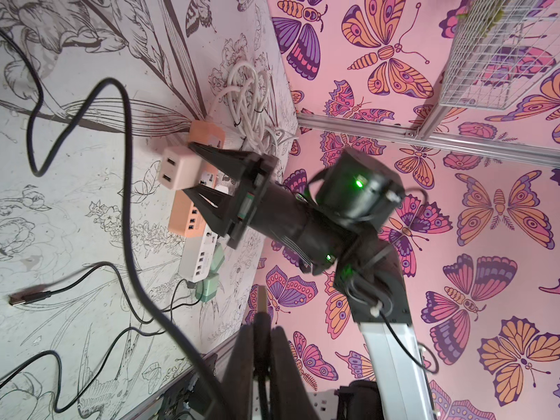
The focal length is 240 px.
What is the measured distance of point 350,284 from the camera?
0.24m

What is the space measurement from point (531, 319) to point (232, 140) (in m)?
0.87

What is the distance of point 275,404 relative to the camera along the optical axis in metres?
0.06

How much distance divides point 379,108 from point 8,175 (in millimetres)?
789

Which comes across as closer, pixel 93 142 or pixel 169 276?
pixel 93 142

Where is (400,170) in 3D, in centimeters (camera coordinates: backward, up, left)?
(-79.3, 12.0, -38.8)

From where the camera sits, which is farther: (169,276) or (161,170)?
(169,276)

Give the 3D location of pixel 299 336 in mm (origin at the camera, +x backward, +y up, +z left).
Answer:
(-775, -382, -59)

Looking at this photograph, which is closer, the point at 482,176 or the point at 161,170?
the point at 161,170

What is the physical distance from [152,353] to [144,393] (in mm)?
67

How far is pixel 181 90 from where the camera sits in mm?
296

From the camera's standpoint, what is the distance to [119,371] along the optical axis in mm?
310

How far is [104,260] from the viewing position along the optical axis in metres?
0.25

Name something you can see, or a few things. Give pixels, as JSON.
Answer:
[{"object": "black cable plug", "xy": [260, 299]}]

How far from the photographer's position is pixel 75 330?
0.772 feet

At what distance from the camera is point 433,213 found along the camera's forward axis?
75.2cm

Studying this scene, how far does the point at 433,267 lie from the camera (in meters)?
0.73

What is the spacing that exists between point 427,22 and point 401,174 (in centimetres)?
41.7
